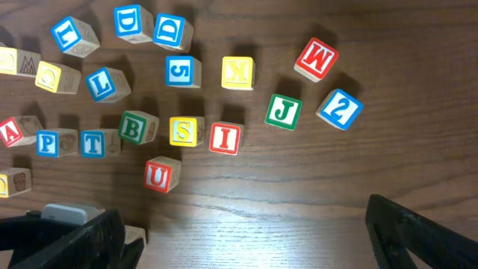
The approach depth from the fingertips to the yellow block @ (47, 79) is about 20.5 cm.
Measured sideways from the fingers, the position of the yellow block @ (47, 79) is 22.0 cm left.
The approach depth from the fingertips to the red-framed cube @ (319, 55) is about 16.4 cm.
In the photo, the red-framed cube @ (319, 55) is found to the right of the gripper.
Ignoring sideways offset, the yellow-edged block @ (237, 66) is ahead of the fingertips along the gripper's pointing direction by 17.4 cm.
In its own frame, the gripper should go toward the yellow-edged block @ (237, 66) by 0.0 cm right and 3.2 cm up.
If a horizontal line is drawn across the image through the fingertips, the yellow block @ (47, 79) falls above it.
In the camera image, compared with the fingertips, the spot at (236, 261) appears lower.
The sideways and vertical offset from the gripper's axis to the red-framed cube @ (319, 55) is 7.6 cm right and 4.3 cm up.
